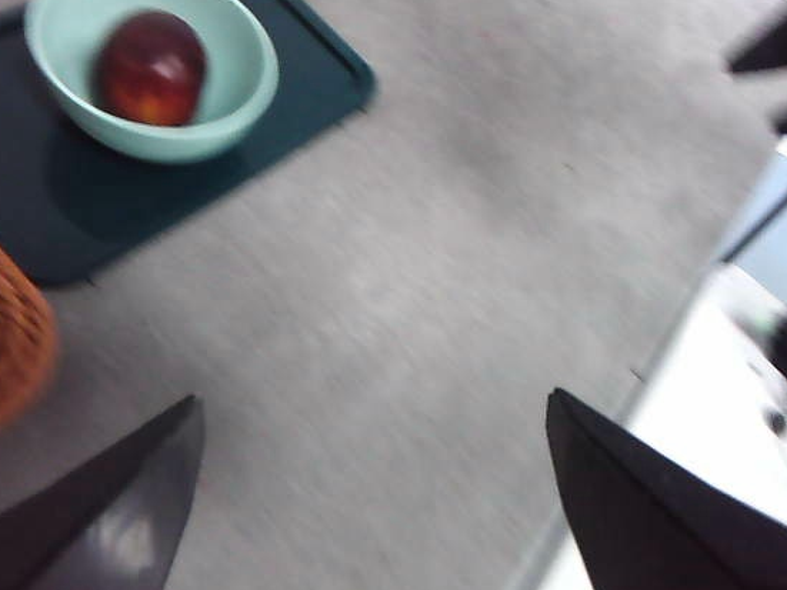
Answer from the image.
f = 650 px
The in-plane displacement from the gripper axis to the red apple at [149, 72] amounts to 11.9 cm left and 4.2 cm up.
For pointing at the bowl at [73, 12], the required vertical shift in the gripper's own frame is up.
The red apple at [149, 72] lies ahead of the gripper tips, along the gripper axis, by 24.4 cm.
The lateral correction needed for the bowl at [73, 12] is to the left.
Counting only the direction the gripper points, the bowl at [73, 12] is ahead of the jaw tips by 27.6 cm.
